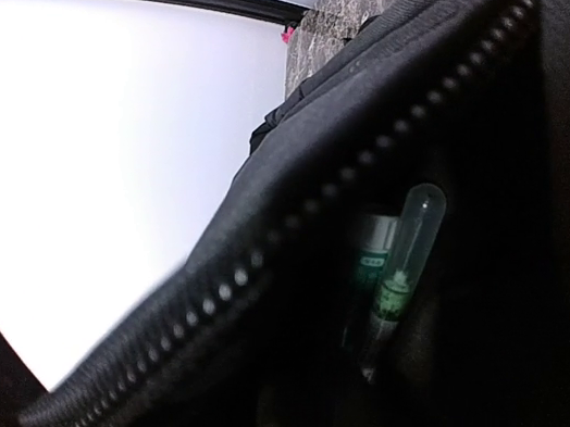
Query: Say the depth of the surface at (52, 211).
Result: ~0.428 meters.
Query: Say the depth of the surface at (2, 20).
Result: ~0.410 meters.
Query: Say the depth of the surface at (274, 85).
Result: ~0.545 meters.
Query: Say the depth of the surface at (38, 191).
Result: ~0.423 meters.
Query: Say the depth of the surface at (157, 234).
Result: ~0.473 meters.
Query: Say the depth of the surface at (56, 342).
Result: ~0.412 meters.
